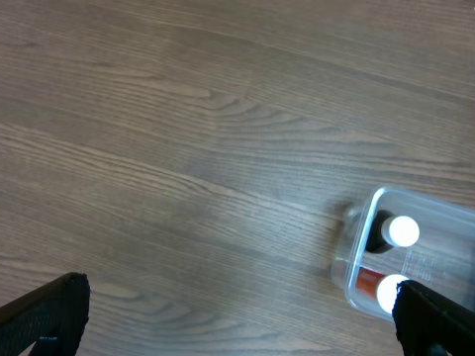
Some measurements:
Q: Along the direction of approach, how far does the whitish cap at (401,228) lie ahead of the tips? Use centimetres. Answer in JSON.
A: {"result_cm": 19.1}
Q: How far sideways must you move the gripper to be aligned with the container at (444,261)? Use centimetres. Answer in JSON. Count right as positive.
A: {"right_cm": 27.1}
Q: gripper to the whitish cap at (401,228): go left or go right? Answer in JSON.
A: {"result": "right"}
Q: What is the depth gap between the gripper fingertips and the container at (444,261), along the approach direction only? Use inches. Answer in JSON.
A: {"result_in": 10.3}
